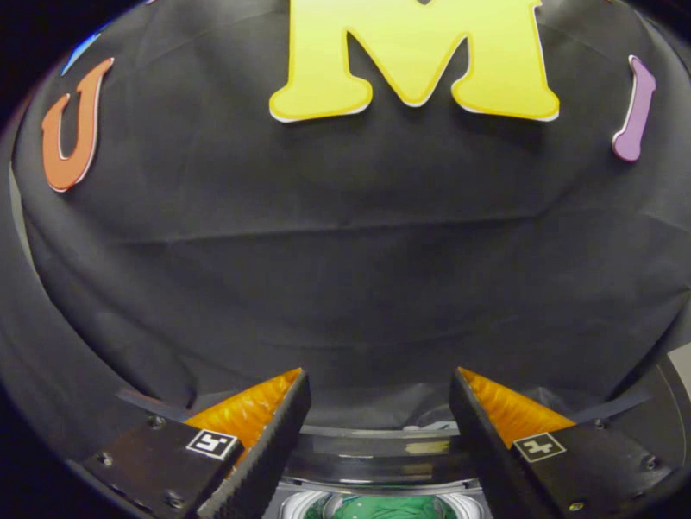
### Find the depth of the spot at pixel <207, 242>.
37.9 centimeters

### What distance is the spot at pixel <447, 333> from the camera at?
49.3 centimeters

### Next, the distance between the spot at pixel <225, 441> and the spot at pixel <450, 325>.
47.8 centimeters

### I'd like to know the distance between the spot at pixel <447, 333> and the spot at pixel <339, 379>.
29.4 centimeters

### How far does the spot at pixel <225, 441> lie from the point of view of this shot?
6.9 centimeters

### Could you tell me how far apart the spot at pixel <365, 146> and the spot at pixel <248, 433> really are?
31.5 centimeters

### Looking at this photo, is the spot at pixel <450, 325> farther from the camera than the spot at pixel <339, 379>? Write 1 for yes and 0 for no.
0

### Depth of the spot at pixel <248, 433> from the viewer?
8.2 centimeters

